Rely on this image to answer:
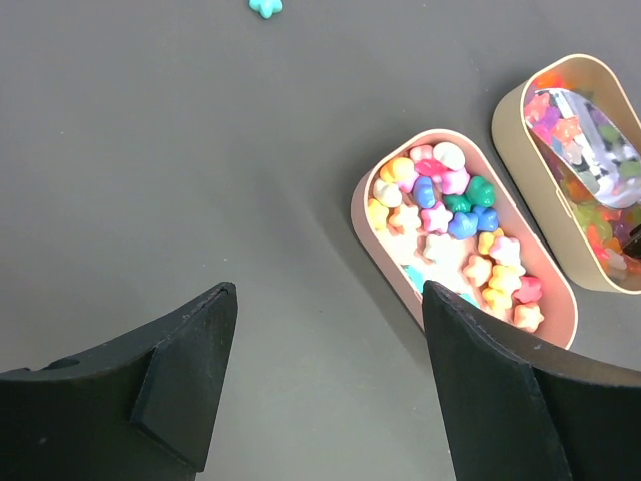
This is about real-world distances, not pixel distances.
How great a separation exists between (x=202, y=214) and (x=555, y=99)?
293 millimetres

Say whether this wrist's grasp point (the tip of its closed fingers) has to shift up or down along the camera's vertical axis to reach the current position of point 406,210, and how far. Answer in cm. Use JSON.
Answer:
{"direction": "up", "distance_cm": 4.1}

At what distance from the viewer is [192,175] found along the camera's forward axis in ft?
0.891

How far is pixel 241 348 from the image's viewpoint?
10.67 inches

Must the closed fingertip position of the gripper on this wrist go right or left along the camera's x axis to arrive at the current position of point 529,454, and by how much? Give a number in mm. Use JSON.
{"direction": "right", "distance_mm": 36}

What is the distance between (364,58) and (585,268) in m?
0.240

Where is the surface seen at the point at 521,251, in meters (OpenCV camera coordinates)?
(0.151, 0.008, 0.300)

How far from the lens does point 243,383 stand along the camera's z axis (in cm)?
27.0

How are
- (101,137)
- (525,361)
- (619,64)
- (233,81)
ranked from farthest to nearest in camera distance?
(619,64) → (233,81) → (101,137) → (525,361)

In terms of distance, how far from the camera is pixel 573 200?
32.6 cm

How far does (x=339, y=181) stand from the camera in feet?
0.968

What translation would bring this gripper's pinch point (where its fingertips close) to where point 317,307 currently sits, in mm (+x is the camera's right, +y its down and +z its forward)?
(-6, 29, 136)

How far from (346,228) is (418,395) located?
13.8cm

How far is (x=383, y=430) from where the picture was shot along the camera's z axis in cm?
28.9

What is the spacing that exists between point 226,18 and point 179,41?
39 millimetres

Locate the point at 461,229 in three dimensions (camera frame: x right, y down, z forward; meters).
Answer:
(0.102, -0.008, 0.294)

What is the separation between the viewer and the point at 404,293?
0.278m

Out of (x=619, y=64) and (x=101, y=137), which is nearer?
(x=101, y=137)

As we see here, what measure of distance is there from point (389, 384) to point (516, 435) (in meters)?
0.231

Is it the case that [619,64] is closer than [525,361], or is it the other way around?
[525,361]

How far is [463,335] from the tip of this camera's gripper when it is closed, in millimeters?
59

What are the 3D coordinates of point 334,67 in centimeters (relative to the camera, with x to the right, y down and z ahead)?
(0.6, -13.4, 30.0)

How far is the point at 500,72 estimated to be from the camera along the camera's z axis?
13.15 inches

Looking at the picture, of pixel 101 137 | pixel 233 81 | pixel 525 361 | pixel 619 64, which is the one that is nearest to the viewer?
pixel 525 361

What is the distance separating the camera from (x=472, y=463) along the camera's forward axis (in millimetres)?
96

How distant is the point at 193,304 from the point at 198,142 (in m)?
0.186

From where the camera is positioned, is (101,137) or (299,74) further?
(299,74)
